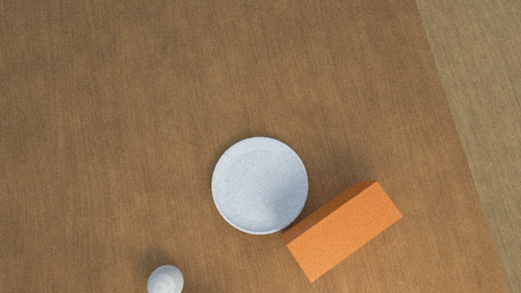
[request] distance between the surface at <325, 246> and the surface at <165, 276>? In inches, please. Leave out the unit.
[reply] 10.0
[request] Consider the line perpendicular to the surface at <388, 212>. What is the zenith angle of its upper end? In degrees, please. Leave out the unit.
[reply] 0
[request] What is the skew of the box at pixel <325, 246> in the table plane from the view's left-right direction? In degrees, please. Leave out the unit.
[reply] 34
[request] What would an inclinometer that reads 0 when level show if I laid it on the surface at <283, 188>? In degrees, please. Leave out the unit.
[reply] 0
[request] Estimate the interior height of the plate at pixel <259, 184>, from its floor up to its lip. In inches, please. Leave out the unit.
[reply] 0.4
